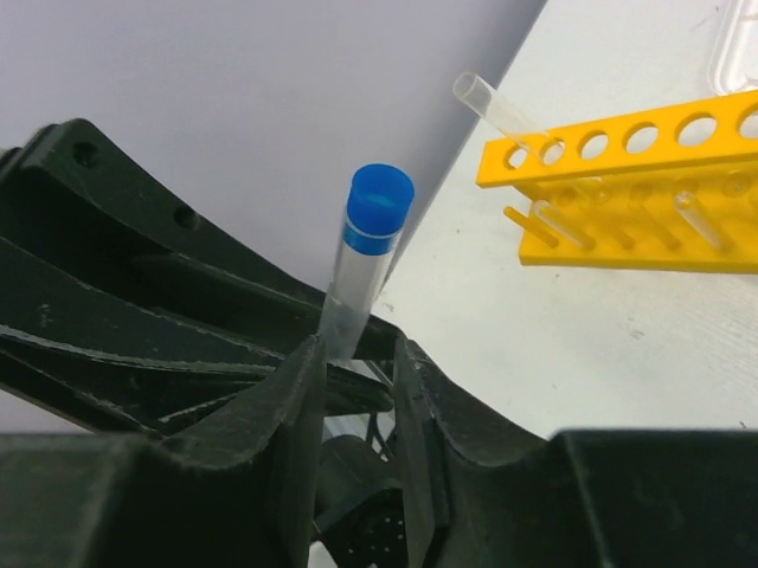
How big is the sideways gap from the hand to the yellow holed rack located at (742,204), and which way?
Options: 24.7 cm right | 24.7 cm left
24.7 cm right
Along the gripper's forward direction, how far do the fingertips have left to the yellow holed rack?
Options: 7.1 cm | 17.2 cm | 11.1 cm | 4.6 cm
17.2 cm
